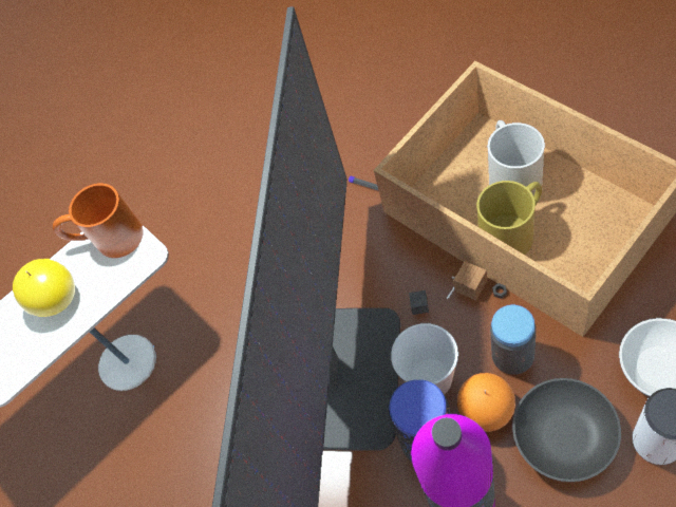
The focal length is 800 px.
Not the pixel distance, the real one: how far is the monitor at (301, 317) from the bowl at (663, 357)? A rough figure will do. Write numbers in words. Fifty-three centimetres.
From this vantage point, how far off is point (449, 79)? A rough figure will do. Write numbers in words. One hundred forty-four centimetres.
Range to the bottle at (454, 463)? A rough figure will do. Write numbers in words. Eighty-three centimetres.
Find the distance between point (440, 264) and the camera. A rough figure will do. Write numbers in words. One hundred twenty-six centimetres.
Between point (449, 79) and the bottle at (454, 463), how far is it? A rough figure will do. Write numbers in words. Eighty-one centimetres.
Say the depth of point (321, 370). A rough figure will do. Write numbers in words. One hundred five centimetres.
